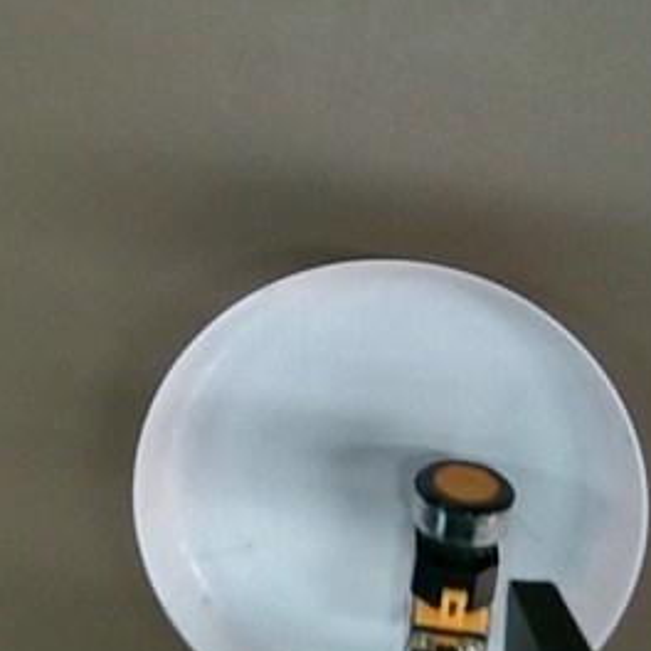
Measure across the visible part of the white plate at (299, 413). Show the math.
Physical size ≈ 18.4 cm
Edge pixels: (192, 649), (580, 348)
Size in the image = √((580 - 192)² + (649 - 348)²) = 491 px
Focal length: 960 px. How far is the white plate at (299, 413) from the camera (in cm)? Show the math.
Depth = focal length × physical size / size in the image = 960 × 18.4 / 491 = 36.0 cm
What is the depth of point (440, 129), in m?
0.338
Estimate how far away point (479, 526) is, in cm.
31.6
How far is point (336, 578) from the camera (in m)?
0.365
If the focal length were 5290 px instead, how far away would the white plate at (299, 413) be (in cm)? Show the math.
Depth = focal length × physical size / size in the image = 5290 × 18.4 / 491 = 198.2 cm
